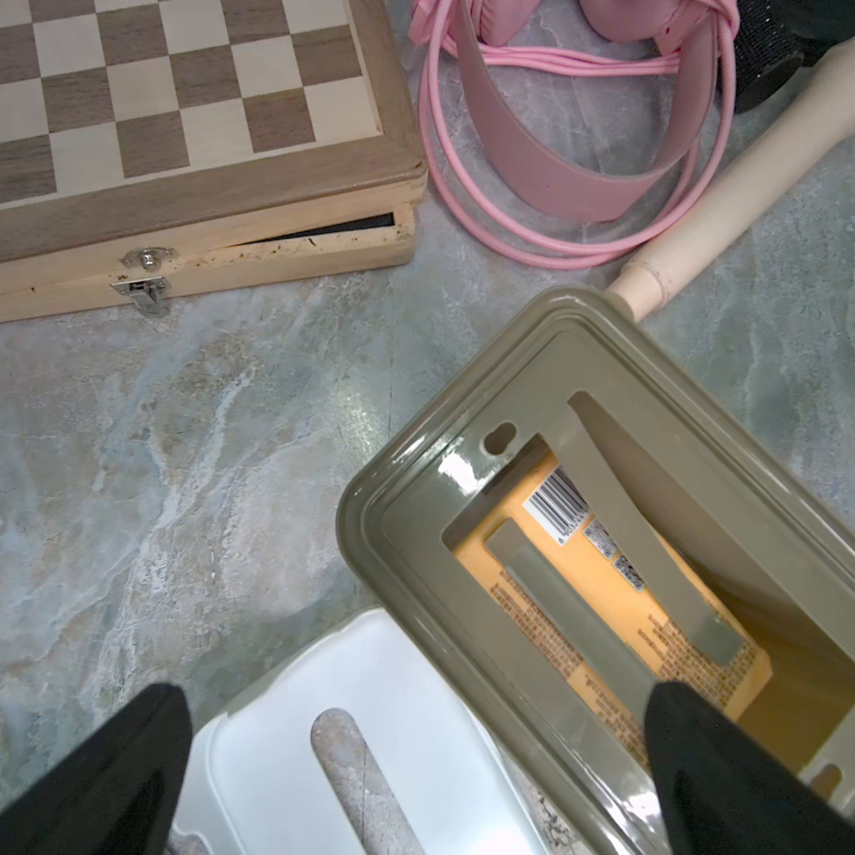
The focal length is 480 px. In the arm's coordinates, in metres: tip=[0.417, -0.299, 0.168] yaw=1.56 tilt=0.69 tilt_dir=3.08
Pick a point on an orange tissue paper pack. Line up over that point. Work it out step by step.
Orange tissue paper pack: pixel (615, 583)
Where the gripper would land: (407, 643)
Gap right in the picture: about 0.082 m
Gap up in the picture: about 0.017 m
Picture right, in the arm's axes = (cos(yaw), sin(yaw)) = (cos(1.56), sin(1.56)) = (0.011, 1.000)
Picture up, in the arm's axes = (-sin(yaw), cos(yaw)) = (-1.000, 0.011)
Move = gap right * picture right + gap up * picture up = 0.082 * (0.011, 1.000) + 0.017 * (-1.000, 0.011) = (-0.016, 0.082) m
Goal = tip + move = (0.417, -0.299) + (-0.016, 0.082) = (0.401, -0.217) m
Distance to move = sqrt((-0.016)^2 + 0.082^2) = 0.084 m
Lined up before the move (within 0.02 m)? 0.084 >= 0.02, so no
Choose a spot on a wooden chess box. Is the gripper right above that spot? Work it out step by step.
Wooden chess box: pixel (97, 149)
Where the gripper would land: (407, 643)
Gap right in the picture: about -0.145 m
Gap up in the picture: about 0.202 m
Picture right, in the arm's axes = (cos(yaw), sin(yaw)) = (cos(1.56), sin(1.56)) = (0.011, 1.000)
Picture up, in the arm's axes = (-sin(yaw), cos(yaw)) = (-1.000, 0.011)
Move = gap right * picture right + gap up * picture up = -0.145 * (0.011, 1.000) + 0.202 * (-1.000, 0.011) = (-0.204, -0.143) m
Goal = tip + move = (0.417, -0.299) + (-0.204, -0.143) = (0.213, -0.442) m
Distance to move = sqrt((-0.204)^2 + (-0.143)^2) = 0.249 m
Lined up (within 0.02 m)? 0.249 >= 0.02, so no
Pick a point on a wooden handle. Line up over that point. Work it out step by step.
Wooden handle: pixel (776, 162)
Where the gripper would land: (407, 643)
Gap right in the picture: about 0.207 m
Gap up in the picture: about 0.225 m
Picture right, in the arm's axes = (cos(yaw), sin(yaw)) = (cos(1.56), sin(1.56)) = (0.011, 1.000)
Picture up, in the arm's axes = (-sin(yaw), cos(yaw)) = (-1.000, 0.011)
Move = gap right * picture right + gap up * picture up = 0.207 * (0.011, 1.000) + 0.225 * (-1.000, 0.011) = (-0.223, 0.209) m
Goal = tip + move = (0.417, -0.299) + (-0.223, 0.209) = (0.194, -0.090) m
Distance to move = sqrt((-0.223)^2 + 0.209^2) = 0.306 m
Lined up before the move (within 0.02 m)? 0.306 >= 0.02, so no
